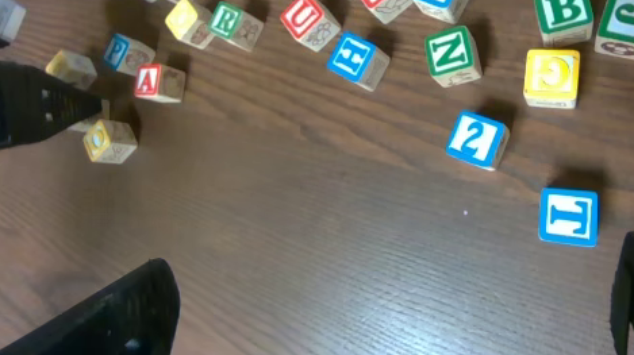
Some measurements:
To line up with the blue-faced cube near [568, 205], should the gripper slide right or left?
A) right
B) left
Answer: A) right
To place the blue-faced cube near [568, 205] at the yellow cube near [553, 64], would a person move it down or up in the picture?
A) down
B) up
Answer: B) up
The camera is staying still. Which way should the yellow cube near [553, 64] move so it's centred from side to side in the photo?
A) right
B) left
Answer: B) left
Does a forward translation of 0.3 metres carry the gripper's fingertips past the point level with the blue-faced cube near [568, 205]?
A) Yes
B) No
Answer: A) Yes
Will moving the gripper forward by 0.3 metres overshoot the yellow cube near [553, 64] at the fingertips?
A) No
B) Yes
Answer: B) Yes
